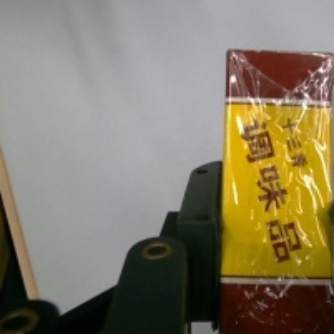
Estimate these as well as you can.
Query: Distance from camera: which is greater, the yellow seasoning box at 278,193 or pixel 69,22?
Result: pixel 69,22
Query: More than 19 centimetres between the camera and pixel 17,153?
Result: yes
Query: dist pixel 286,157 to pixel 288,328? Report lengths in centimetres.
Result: 3.8
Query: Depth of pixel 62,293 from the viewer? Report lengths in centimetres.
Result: 30.8
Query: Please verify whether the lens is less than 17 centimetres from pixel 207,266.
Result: yes
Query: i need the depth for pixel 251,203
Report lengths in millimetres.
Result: 80
